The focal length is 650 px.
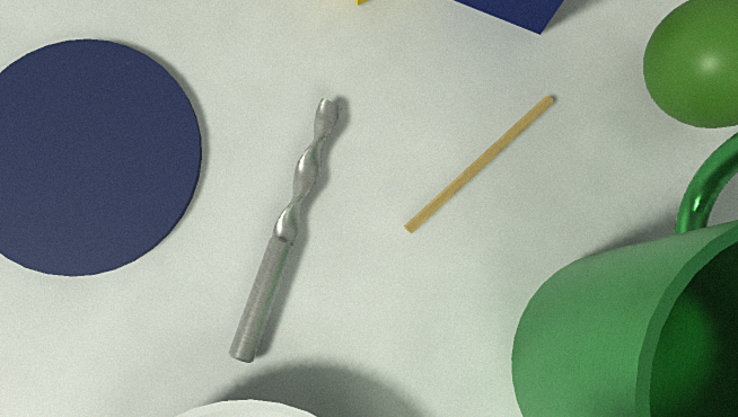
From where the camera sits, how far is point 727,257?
0.215 meters

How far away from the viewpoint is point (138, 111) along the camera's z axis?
0.840ft

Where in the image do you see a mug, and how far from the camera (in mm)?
[711,342], 248 mm

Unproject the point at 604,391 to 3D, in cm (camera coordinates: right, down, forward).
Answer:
(5.6, 4.4, 15.8)

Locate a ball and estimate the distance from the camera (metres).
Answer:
(720, 59), 0.221 metres

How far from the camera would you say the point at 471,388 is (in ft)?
0.809

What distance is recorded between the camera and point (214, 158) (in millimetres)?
258

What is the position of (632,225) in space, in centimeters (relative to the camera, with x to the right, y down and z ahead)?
(10.3, 0.7, 25.8)

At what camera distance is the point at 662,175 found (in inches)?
10.30

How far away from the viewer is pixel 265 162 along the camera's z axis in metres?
0.258

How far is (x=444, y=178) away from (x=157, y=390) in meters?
0.137

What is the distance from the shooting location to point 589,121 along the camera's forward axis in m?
0.264

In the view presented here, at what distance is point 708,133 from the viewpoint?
0.265 metres

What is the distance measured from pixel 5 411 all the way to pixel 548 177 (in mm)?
228

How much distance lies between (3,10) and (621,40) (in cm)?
25.7

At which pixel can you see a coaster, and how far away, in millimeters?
(79, 158), 252 millimeters
